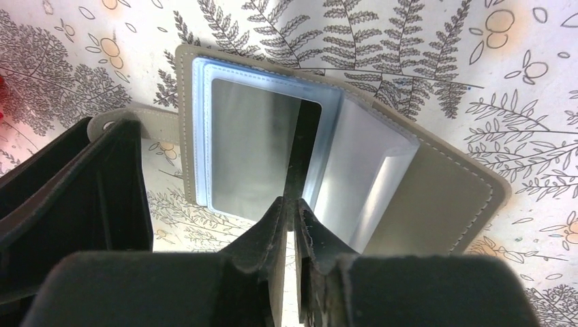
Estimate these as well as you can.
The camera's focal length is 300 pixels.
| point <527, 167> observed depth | 0.132 metres. |
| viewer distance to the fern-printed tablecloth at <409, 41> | 0.118 metres. |
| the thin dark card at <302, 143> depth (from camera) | 0.149 metres. |
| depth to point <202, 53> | 0.144 metres. |
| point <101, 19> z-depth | 0.150 metres. |
